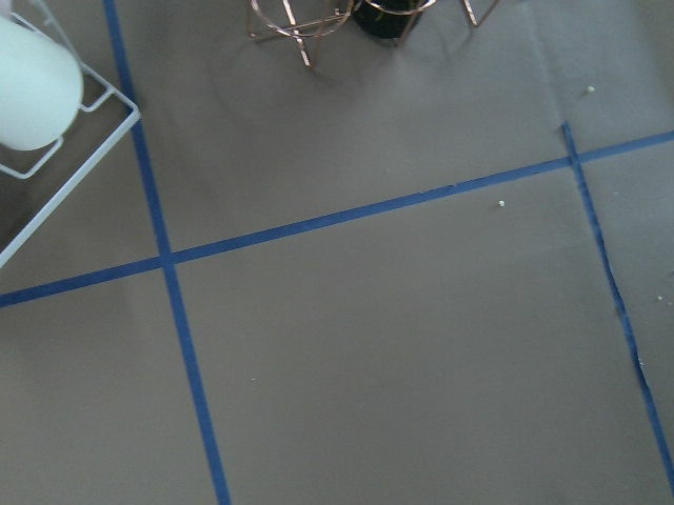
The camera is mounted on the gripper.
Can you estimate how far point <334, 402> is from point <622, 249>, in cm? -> 32.5 cm.
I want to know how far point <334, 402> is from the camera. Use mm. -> 418 mm.
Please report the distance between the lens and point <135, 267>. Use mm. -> 401 mm.
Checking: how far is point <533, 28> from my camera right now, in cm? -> 50.0 cm.
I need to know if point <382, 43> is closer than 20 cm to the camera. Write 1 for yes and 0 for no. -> 0
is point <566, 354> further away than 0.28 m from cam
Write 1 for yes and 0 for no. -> 1
